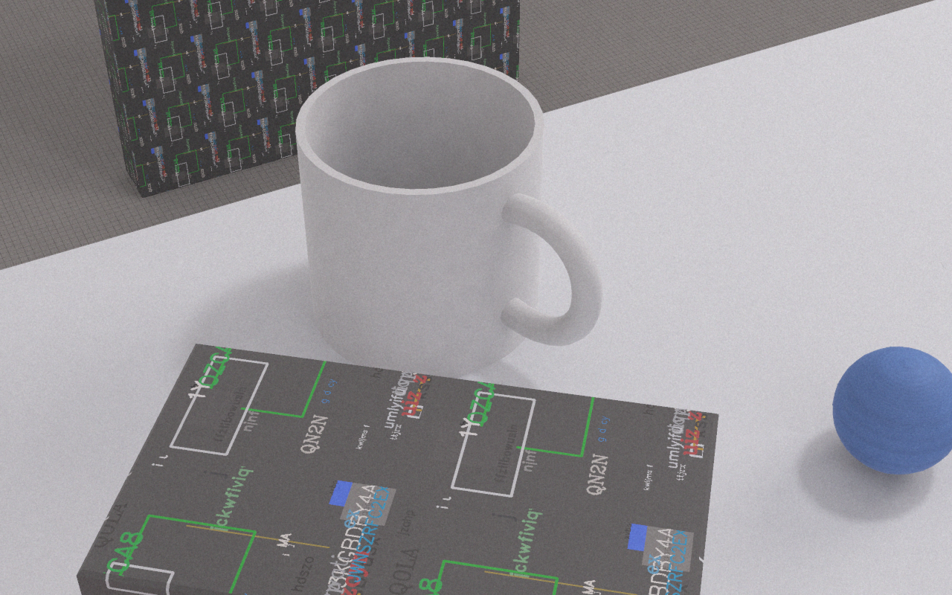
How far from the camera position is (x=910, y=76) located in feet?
2.13

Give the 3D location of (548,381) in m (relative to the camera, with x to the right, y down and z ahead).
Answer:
(0.025, 0.028, 0.501)

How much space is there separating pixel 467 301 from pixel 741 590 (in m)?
0.13

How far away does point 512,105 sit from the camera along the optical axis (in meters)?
0.50

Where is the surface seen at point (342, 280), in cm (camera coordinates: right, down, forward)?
(-4.4, -0.6, 48.6)

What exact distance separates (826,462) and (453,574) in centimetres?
26.0

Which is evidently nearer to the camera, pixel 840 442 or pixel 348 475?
pixel 348 475

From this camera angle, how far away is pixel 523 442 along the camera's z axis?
0.26 m

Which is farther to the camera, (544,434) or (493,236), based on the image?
(493,236)

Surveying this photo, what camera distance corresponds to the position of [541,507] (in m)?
0.25

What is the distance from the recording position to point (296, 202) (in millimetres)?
579

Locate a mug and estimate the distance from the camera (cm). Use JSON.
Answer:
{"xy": [433, 245], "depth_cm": 46.5}

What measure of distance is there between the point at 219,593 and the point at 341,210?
0.24 meters

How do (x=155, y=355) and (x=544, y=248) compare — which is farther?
(x=544, y=248)

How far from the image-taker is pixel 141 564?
0.790 ft

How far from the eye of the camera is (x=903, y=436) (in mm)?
443

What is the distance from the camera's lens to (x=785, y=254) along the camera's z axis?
1.815 feet

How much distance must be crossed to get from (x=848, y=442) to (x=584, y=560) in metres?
0.24
